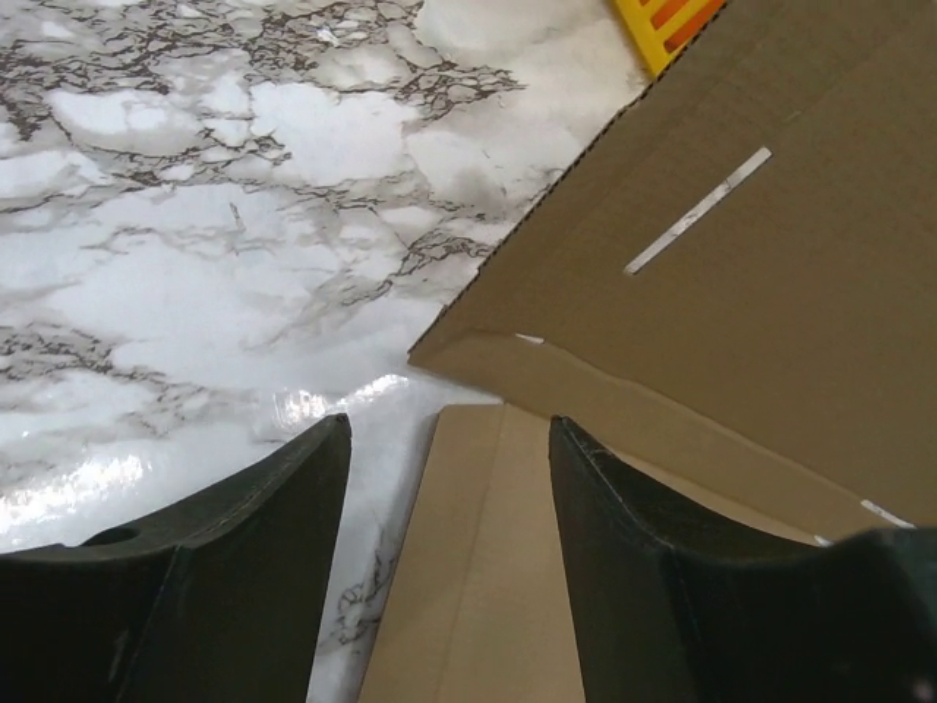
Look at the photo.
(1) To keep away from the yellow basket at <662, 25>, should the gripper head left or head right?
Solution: Left.
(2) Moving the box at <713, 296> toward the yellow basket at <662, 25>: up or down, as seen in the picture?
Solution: Up.
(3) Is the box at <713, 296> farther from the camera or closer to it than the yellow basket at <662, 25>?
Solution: Closer.
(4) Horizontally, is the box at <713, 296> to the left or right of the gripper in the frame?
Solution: Right.
